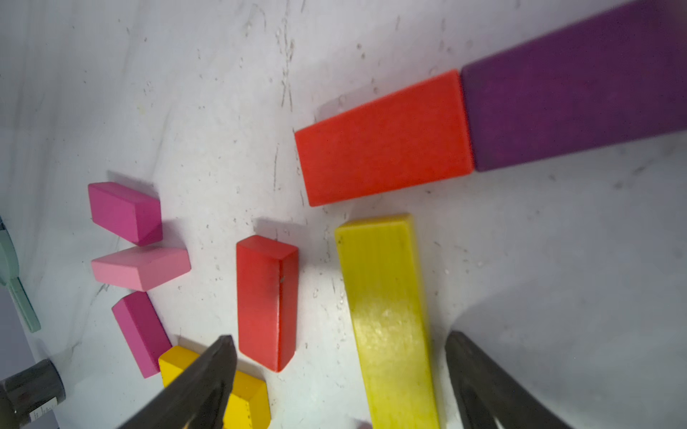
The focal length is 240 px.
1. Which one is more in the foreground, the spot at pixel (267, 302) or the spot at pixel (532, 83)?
spot at pixel (532, 83)
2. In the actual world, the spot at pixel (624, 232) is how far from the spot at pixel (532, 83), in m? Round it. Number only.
0.05
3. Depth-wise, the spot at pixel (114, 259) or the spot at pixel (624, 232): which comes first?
spot at pixel (624, 232)
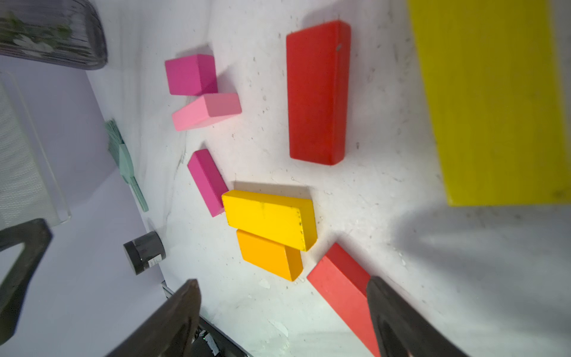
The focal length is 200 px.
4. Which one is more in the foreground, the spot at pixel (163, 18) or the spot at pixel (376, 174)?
spot at pixel (376, 174)
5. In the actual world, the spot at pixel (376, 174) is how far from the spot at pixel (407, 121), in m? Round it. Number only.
0.03
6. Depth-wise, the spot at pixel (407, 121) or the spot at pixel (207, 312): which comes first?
spot at pixel (407, 121)
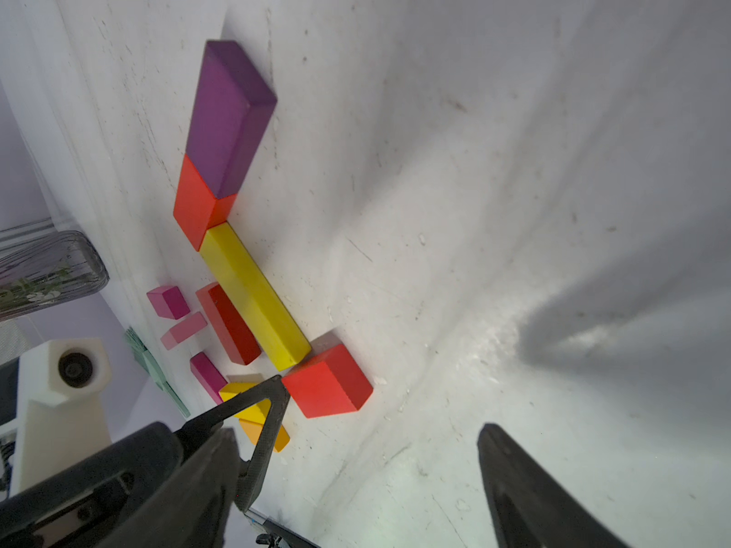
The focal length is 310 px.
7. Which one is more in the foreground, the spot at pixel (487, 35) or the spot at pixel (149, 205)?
spot at pixel (487, 35)
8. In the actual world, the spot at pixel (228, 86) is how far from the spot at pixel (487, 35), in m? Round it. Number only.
0.09
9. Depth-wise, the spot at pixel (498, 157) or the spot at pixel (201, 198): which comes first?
spot at pixel (498, 157)
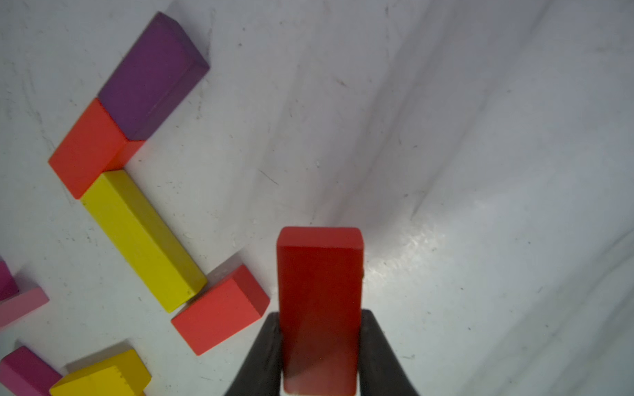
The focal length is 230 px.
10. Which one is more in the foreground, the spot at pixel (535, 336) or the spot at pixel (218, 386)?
spot at pixel (535, 336)
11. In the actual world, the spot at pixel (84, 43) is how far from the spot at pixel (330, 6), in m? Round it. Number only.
0.15
